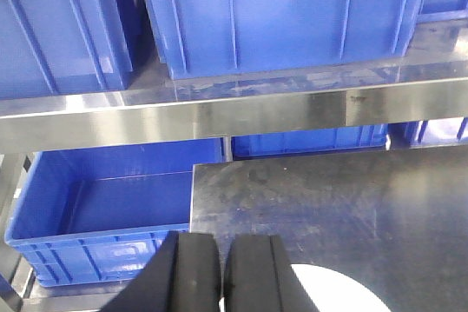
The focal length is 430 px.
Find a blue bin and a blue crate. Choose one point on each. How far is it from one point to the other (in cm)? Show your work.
Blue bin: at (35, 37), depth ≈ 48.3 cm
Blue crate: at (214, 26), depth ≈ 45.0 cm
Gap across the image ≈ 19.9 cm
Depth gap = 48.3 − 45.0 = 3.3 cm
Distance = √(gap across the image² + depth gap²) = √(19.9² + 3.3²) = 20.2 cm
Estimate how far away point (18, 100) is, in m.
0.540
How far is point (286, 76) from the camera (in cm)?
50.2
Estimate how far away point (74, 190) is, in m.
1.101
